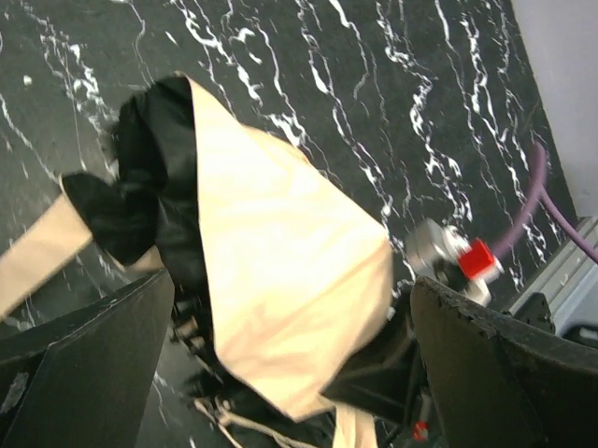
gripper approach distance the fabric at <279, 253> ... 6.4 cm
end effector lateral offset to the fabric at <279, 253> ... 0.7 cm to the left
